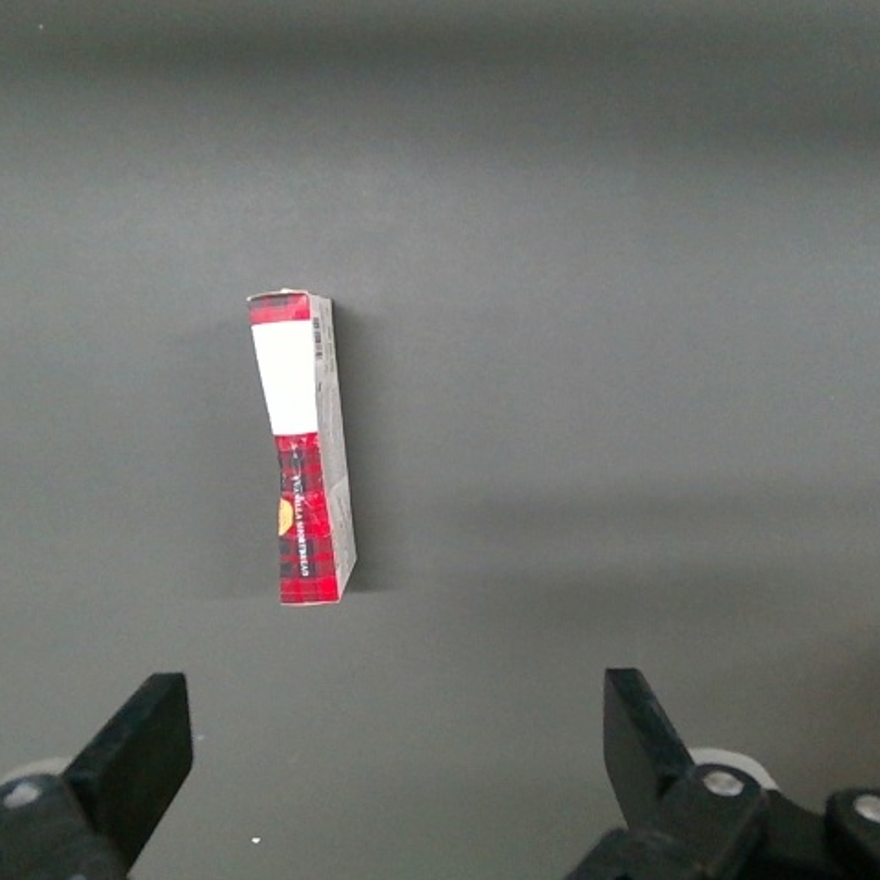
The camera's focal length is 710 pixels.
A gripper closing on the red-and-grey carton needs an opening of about 0.048 m.
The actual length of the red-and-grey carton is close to 0.215 m.
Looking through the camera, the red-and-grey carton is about 0.480 m away.
